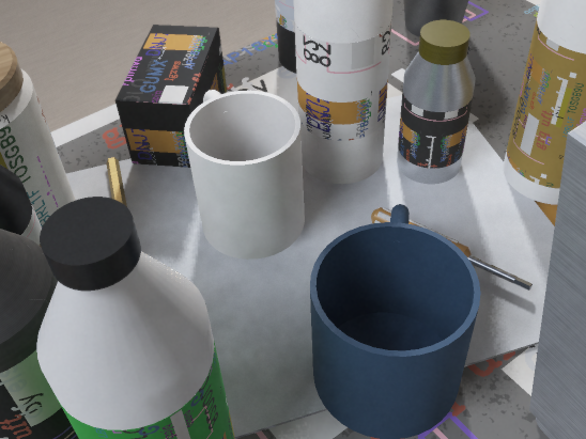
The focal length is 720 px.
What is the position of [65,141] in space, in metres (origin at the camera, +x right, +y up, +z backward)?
(-0.175, 0.060, -0.552)

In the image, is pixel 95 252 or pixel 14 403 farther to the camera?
pixel 14 403

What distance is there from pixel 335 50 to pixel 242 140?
0.090m

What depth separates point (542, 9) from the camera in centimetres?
41.1

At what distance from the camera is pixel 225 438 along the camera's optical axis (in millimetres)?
320

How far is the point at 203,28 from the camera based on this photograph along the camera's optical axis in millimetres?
541

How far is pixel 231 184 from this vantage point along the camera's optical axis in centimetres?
41.3

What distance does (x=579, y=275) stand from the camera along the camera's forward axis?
0.826 ft

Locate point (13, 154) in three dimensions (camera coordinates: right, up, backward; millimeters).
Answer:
(-154, 36, -396)

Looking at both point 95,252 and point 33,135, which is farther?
point 33,135

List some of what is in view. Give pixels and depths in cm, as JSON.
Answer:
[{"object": "box", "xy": [168, 91], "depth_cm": 48.8}, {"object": "bottle", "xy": [436, 104], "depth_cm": 45.0}, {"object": "mug", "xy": [250, 190], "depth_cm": 41.6}]

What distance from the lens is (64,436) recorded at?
1.137 ft

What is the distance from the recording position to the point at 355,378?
0.340 m

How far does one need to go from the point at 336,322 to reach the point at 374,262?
0.046m

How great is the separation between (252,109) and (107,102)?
1733 millimetres

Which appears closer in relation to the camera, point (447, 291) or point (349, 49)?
point (447, 291)

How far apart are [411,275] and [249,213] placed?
0.103 meters

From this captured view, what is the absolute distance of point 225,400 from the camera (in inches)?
12.38
